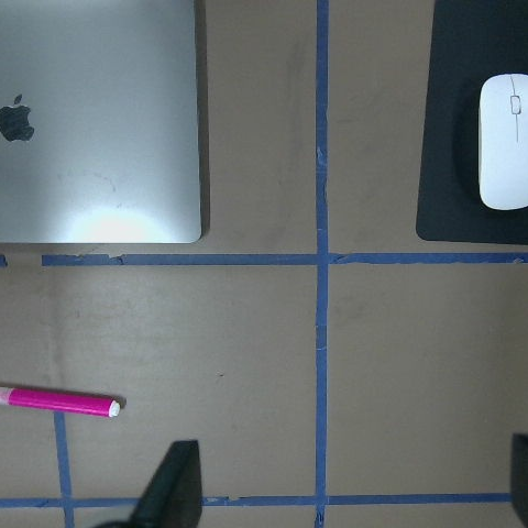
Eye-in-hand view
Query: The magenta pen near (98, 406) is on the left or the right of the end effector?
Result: For the magenta pen near (98, 406), it's left.
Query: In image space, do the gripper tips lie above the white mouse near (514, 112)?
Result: No.
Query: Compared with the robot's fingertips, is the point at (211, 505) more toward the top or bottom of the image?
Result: The point at (211, 505) is closer to the bottom edge than the robot's fingertips.
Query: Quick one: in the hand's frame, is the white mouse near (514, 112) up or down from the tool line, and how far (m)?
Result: You'd move 0.158 meters up.
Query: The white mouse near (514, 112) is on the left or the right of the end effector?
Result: For the white mouse near (514, 112), it's right.
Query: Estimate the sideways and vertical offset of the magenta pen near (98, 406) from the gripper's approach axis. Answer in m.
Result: It's 0.212 meters left and 0.101 meters down.
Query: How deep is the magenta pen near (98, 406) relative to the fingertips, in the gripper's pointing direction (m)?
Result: Around 0.300 meters to go.
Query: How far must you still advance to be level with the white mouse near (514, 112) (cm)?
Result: 27.1 centimeters ahead.
